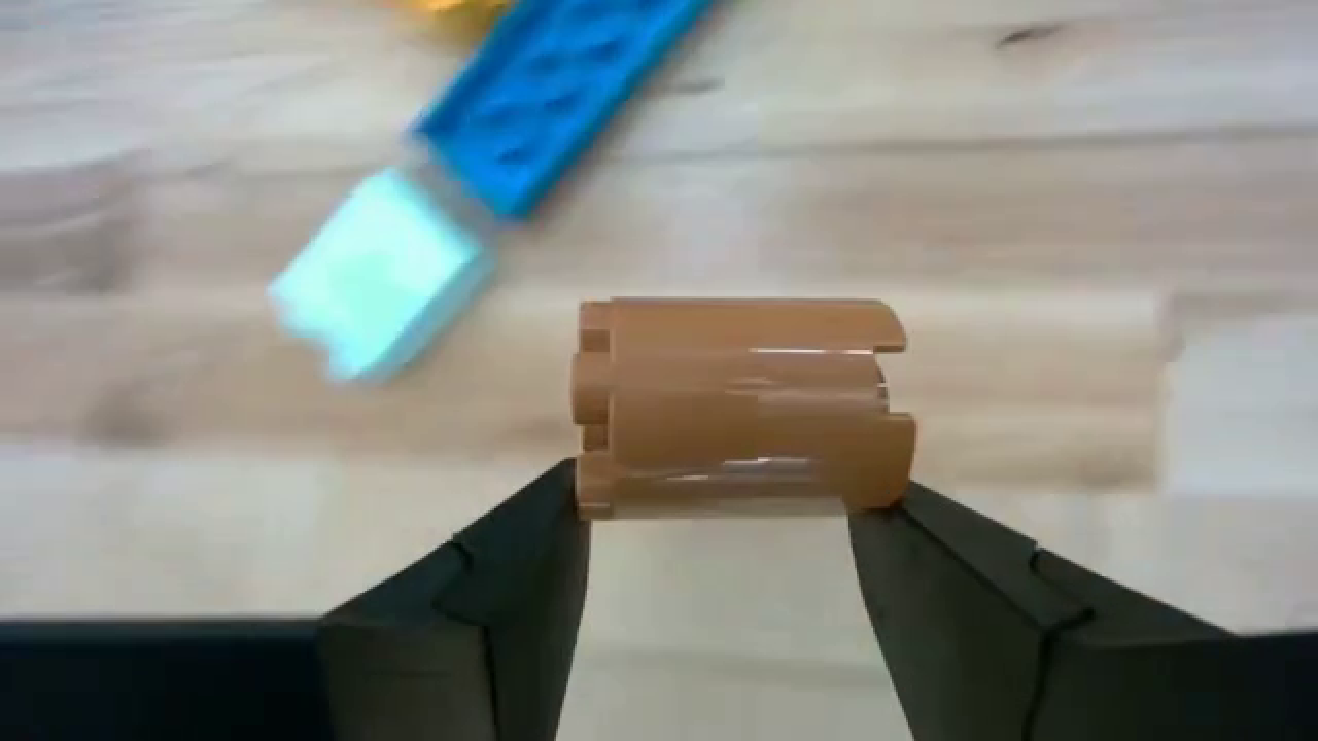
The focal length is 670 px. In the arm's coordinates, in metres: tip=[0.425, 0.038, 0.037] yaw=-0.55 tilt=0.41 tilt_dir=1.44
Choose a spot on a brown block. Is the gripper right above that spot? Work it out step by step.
Brown block: pixel (744, 404)
Spot straight below the gripper: (723, 486)
Error right in the picture ≈ 0.005 m
Error up in the picture ≈ 0.013 m
Picture right, in the arm's axes = (cos(yaw), sin(yaw)) = (cos(-0.55), sin(-0.55)) = (0.853, -0.523)
Picture up, in the arm's axes = (-sin(yaw), cos(yaw)) = (0.523, 0.853)
Move = error right × picture right + error up × picture up = 0.005 × (0.853, -0.523) + 0.013 × (0.523, 0.853) = (0.011, 0.008) m
Goal = tip + move = (0.425, 0.038) + (0.011, 0.008) = (0.436, 0.046) m
Distance to move = √(0.011² + 0.008²) = 0.014 m
Lined up (within 0.02 m)? 0.014 < 0.02, so yes
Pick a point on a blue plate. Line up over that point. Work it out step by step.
Blue plate: pixel (561, 93)
Spot straight below the gripper: (723, 486)
Error right in the picture ≈ -0.040 m
Error up in the picture ≈ 0.082 m
Picture right, in the arm's axes = (cos(yaw), sin(yaw)) = (cos(-0.55), sin(-0.55)) = (0.853, -0.523)
Picture up, in the arm's axes = (-sin(yaw), cos(yaw)) = (0.523, 0.853)
Move = error right × picture right + error up × picture up = -0.040 × (0.853, -0.523) + 0.082 × (0.523, 0.853) = (0.009, 0.091) m
Goal = tip + move = (0.425, 0.038) + (0.009, 0.091) = (0.434, 0.129) m
Distance to move = √(0.009² + 0.091²) = 0.091 m
Lined up to begin with (within 0.02 m)? 0.091 ≥ 0.02, so no
